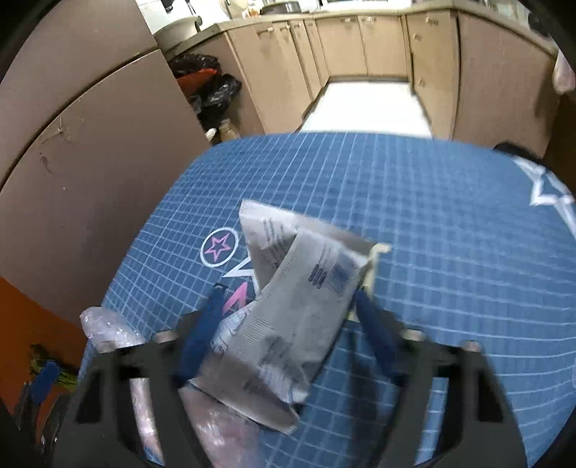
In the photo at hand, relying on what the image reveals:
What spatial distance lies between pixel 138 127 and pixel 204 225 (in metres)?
0.34

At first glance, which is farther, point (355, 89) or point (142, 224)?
point (355, 89)

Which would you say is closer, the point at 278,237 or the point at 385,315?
the point at 385,315

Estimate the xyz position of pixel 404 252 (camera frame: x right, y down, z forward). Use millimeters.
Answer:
(82, 11, 143)

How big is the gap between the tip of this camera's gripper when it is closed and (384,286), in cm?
6.2

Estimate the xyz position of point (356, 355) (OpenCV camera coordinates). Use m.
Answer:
(0.040, 0.071, 0.114)

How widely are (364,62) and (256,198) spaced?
7.306 feet

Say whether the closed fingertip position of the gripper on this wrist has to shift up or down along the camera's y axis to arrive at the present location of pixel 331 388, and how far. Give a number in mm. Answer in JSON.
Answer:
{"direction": "down", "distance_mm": 53}

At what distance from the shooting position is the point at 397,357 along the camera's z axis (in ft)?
0.20

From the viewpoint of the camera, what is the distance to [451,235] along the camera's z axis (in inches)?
5.41

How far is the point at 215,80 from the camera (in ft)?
2.22

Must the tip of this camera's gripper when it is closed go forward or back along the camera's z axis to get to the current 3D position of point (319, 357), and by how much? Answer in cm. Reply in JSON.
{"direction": "back", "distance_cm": 1.9}

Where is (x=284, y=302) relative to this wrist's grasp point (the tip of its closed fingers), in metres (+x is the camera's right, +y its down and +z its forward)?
(-0.004, -0.005, -0.027)

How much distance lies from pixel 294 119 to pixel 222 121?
53.5 cm

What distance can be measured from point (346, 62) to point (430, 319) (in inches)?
92.51

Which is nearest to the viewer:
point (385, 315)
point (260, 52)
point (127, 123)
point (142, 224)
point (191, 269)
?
point (385, 315)

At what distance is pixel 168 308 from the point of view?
0.17 metres

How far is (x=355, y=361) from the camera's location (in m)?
0.11

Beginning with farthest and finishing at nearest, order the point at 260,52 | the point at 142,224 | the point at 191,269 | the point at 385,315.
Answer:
the point at 260,52, the point at 142,224, the point at 191,269, the point at 385,315

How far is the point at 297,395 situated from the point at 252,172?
22.6 cm

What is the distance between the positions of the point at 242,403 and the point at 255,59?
1095 mm

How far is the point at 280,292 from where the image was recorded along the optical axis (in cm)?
10.2

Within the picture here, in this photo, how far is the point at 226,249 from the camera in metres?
0.19

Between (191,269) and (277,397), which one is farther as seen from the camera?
(191,269)

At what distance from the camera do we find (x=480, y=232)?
0.426 ft

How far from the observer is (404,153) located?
20.1 cm

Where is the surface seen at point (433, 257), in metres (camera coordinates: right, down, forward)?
(0.103, 0.014, 0.134)
